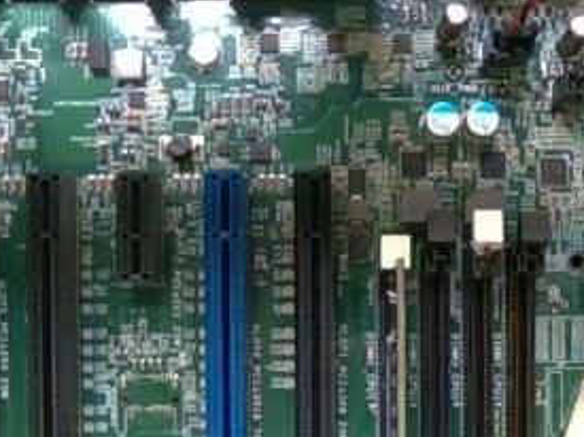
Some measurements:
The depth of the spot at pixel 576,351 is 7.7 inches.
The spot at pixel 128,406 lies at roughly 7.9 inches from the camera.
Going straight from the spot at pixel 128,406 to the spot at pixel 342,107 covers 3.5 inches.
